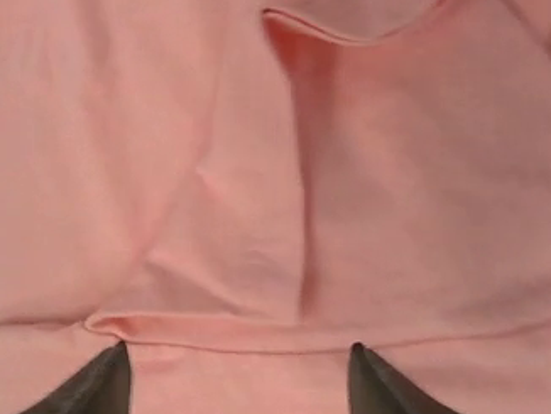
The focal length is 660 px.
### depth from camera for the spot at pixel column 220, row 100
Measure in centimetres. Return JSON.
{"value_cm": 25.9}

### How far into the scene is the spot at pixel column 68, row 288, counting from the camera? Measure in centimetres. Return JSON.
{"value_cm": 29.7}

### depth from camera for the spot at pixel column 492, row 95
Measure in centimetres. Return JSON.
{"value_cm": 22.2}

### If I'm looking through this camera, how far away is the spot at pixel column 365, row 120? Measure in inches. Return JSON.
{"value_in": 9.4}

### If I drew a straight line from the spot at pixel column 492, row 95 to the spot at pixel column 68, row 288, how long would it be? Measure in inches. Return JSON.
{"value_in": 7.7}

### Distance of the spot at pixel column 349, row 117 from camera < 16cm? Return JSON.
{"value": false}

